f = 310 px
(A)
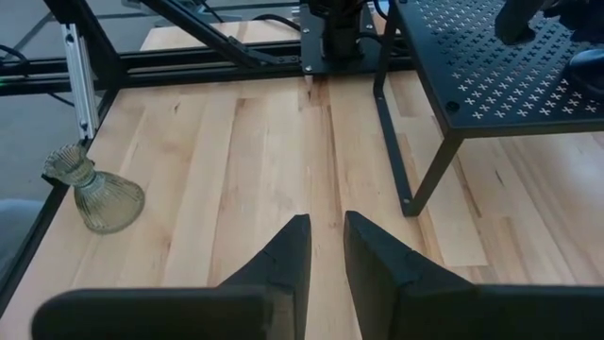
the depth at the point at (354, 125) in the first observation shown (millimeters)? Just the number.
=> 409
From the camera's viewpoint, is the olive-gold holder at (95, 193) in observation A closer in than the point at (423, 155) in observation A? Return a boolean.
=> true
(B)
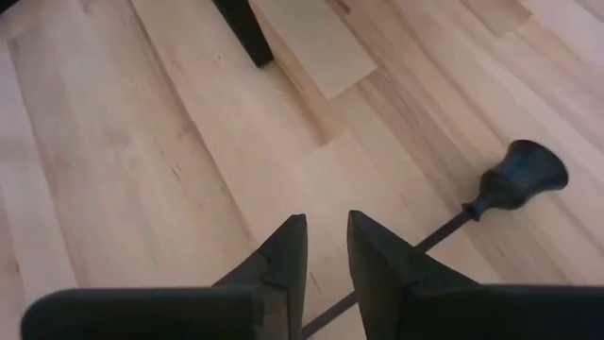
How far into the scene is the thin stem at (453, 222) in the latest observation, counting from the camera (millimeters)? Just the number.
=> 178
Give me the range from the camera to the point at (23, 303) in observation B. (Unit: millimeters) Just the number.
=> 234
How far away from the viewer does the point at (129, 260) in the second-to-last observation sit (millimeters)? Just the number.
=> 314
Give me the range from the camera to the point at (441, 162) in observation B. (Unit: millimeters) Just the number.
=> 187
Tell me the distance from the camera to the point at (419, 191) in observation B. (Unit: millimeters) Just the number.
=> 186
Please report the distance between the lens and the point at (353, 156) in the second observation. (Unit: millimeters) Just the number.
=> 201
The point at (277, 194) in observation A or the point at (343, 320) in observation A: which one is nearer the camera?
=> point at (343, 320) in observation A
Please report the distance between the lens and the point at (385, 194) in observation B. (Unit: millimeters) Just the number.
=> 191
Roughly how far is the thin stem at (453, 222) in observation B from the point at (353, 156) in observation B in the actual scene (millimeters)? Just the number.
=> 71
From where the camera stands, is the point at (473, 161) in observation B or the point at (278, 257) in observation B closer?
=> point at (278, 257) in observation B
